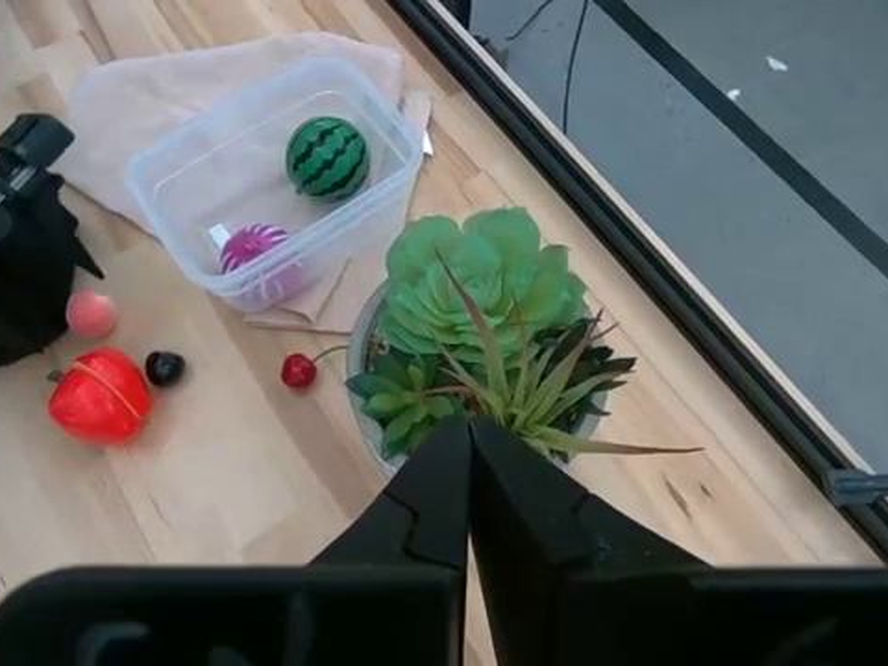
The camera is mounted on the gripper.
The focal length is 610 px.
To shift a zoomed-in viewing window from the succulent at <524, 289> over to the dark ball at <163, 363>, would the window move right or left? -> Left
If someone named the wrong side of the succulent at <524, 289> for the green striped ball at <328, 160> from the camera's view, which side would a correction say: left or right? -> Left
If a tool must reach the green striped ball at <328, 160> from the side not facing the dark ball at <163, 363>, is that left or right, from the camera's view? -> Right
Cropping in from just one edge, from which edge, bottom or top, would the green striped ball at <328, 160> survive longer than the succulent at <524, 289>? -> Bottom
